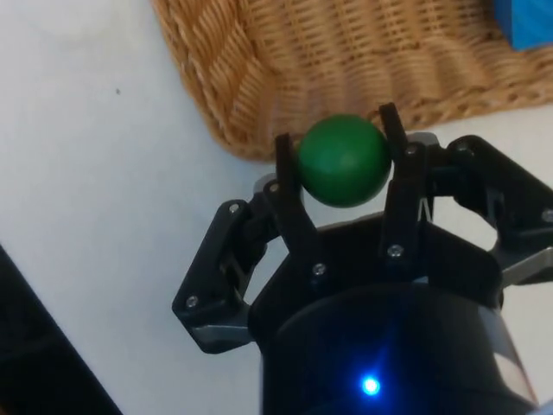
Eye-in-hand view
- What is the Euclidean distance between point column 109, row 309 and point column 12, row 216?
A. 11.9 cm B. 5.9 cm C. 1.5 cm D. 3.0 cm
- A
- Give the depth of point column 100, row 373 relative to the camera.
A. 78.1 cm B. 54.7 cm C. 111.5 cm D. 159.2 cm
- B
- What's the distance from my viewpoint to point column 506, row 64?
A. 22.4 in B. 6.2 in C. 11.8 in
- C
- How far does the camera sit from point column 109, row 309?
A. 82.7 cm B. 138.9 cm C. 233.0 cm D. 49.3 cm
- D
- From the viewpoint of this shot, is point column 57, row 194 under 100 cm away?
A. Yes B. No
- A
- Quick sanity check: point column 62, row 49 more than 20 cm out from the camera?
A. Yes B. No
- A
